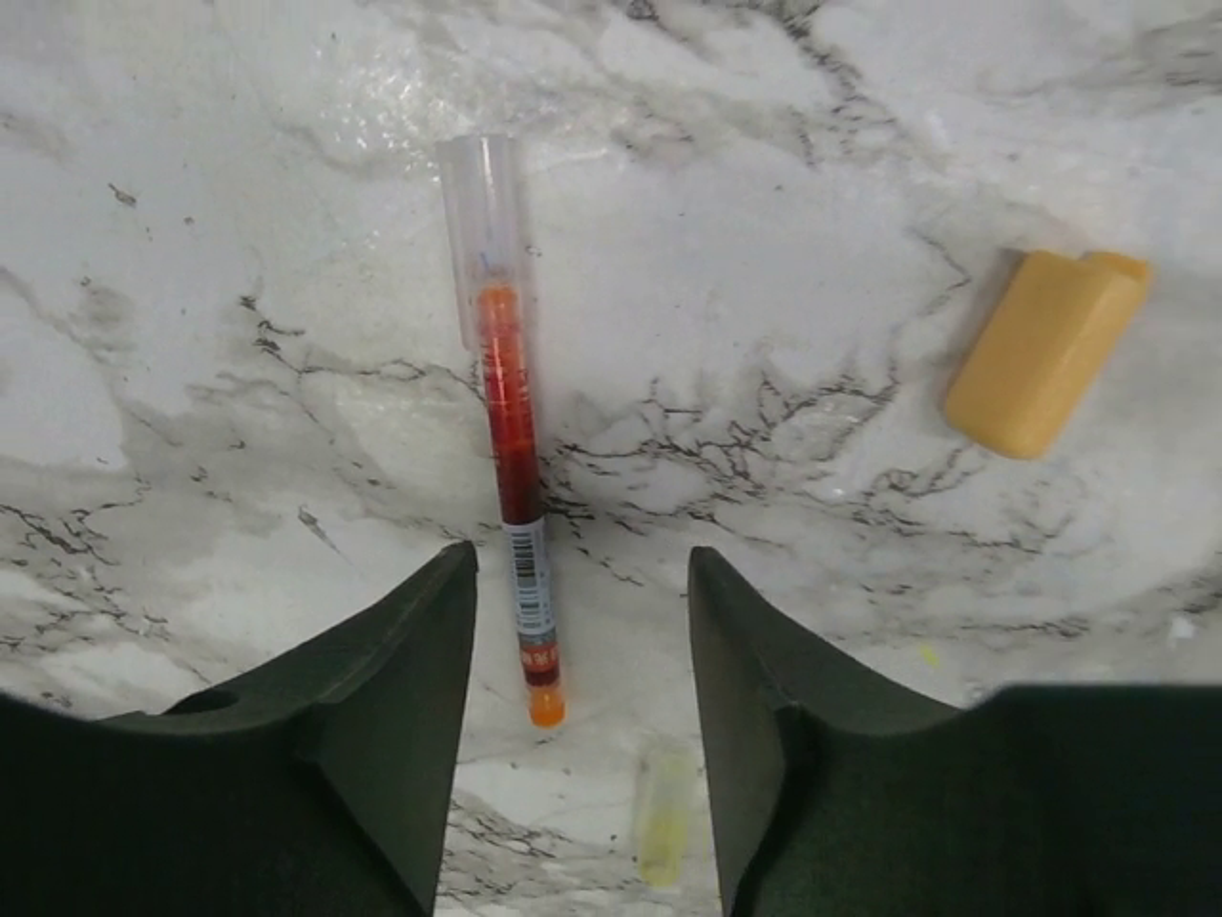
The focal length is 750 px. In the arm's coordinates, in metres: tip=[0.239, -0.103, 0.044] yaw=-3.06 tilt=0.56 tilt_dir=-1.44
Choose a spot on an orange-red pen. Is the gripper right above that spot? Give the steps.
Orange-red pen: pixel (512, 461)
Going straight down, the gripper lands at: (593, 502)
Offset right in the picture ≈ -0.017 m
Offset up in the picture ≈ 0.012 m
Picture right, in the arm's axes = (cos(yaw), sin(yaw)) = (cos(-3.06), sin(-3.06)) = (-0.997, -0.082)
Picture up, in the arm's axes = (-sin(yaw), cos(yaw)) = (0.082, -0.997)
Move = offset right × picture right + offset up × picture up = -0.017 × (-0.997, -0.082) + 0.012 × (0.082, -0.997) = (0.018, -0.011) m
New position = tip + move = (0.239, -0.103) + (0.018, -0.011) = (0.257, -0.114) m
Length of the move = √(0.018² + (-0.011)²) = 0.021 m
Lined up (within 0.02 m)? 0.021 ≥ 0.02, so no
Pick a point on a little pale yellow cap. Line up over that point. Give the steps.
Little pale yellow cap: pixel (663, 812)
Going straight down, the gripper lands at: (593, 502)
Offset right in the picture ≈ 0.019 m
Offset up in the picture ≈ -0.095 m
Picture right, in the arm's axes = (cos(yaw), sin(yaw)) = (cos(-3.06), sin(-3.06)) = (-0.997, -0.082)
Picture up, in the arm's axes = (-sin(yaw), cos(yaw)) = (0.082, -0.997)
Move = offset right × picture right + offset up × picture up = 0.019 × (-0.997, -0.082) + (-0.095) × (0.082, -0.997) = (-0.027, 0.093) m
New position = tip + move = (0.239, -0.103) + (-0.027, 0.093) = (0.212, -0.010) m
Length of the move = √((-0.027)² + 0.093²) = 0.097 m
Lined up before the move (within 0.02 m)? 0.097 ≥ 0.02, so no
